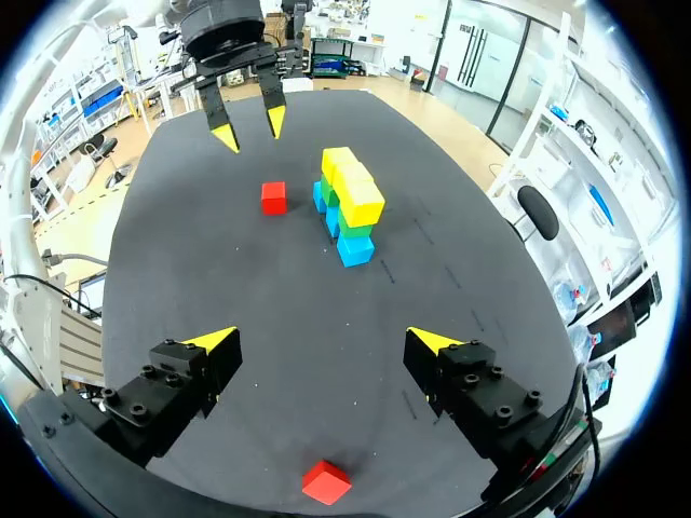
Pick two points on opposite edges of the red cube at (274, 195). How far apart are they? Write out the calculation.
Physical span: about 4.1 cm
Edge pixels: (274, 182), (274, 214)
Apparent span = 214 - 182 = 32 px
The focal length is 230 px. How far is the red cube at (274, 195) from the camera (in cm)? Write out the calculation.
Distance = focal length * physical span / apparent span = 230 * 4.1 / 32 = 29.5 cm
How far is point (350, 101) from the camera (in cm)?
53.5
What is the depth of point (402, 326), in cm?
22.4
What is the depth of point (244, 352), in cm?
19.4
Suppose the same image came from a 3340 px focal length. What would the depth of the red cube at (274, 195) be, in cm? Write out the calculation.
Distance = focal length * physical span / apparent span = 3340 * 4.1 / 32 = 427.9 cm
